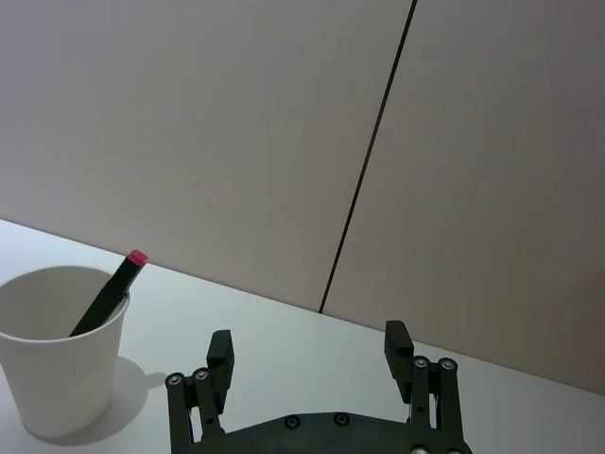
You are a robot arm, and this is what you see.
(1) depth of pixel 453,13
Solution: It's roughly 0.322 metres from the lens.
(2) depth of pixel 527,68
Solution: It's roughly 0.325 metres from the lens.
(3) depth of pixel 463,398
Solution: It's roughly 0.408 metres from the lens.
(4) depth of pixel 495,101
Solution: It's roughly 0.342 metres from the lens.
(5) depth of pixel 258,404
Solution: It's roughly 0.352 metres from the lens.
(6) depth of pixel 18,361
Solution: It's roughly 0.232 metres from the lens.
